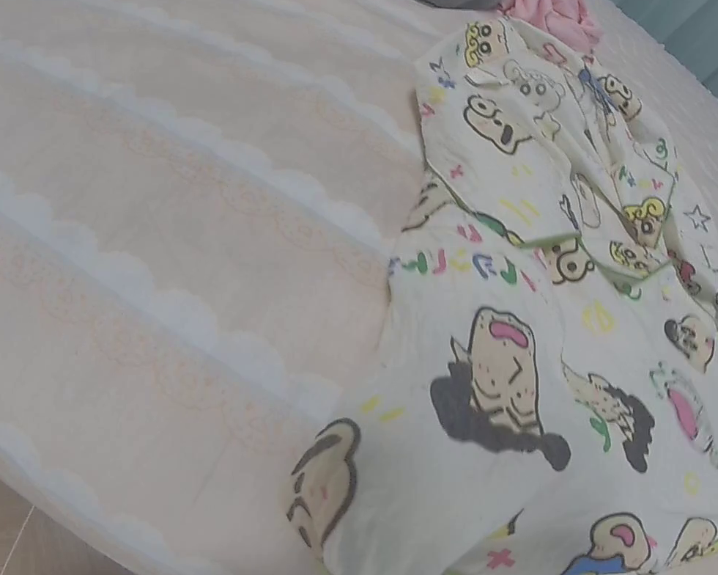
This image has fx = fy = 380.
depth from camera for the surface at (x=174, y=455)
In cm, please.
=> Roughly 11.1 centimeters.
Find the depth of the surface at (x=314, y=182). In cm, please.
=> Close to 17.9 centimeters.
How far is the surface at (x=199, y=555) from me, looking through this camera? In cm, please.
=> Roughly 10.1 centimeters from the viewpoint.
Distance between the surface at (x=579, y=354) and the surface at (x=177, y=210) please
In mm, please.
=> It's about 192 millimeters.
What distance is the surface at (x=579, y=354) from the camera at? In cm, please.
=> It's 16.6 centimeters away.
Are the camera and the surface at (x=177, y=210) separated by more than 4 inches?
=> Yes
